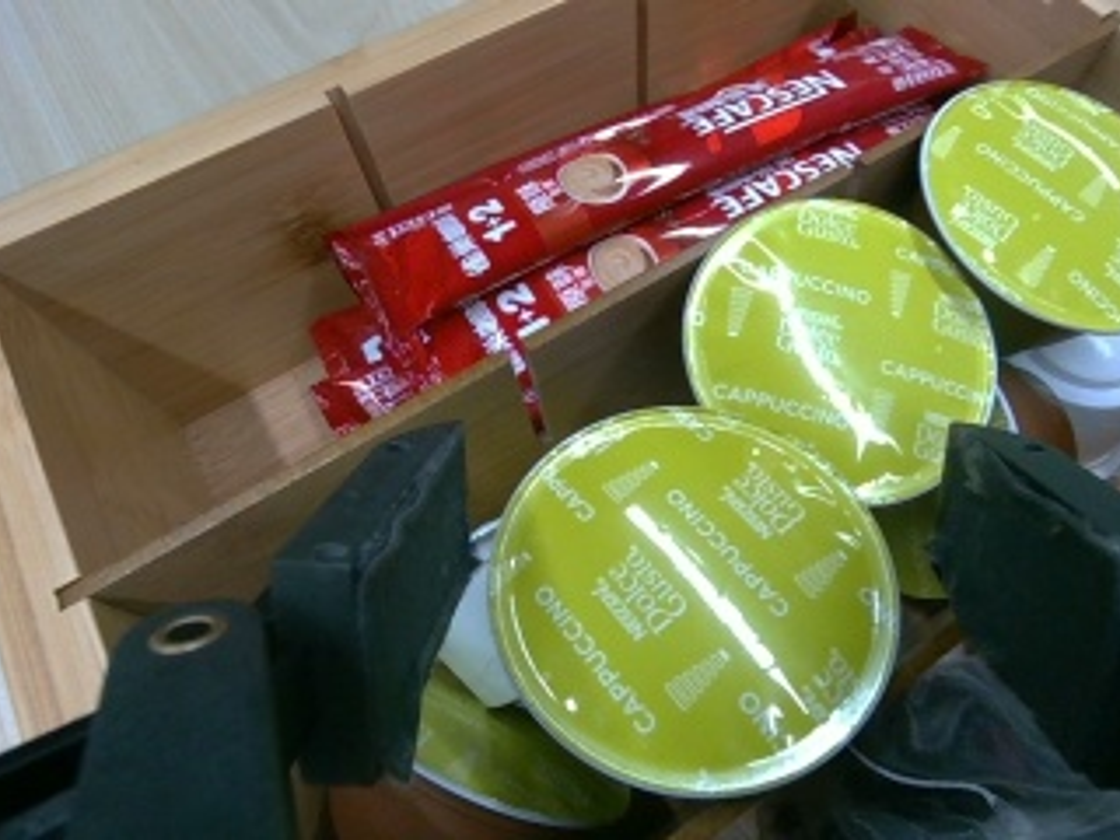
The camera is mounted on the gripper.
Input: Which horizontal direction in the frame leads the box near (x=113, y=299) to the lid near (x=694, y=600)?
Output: Right
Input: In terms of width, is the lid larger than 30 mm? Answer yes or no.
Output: Yes
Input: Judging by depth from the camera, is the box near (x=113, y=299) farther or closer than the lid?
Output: Farther
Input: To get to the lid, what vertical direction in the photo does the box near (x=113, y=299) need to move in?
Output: Down
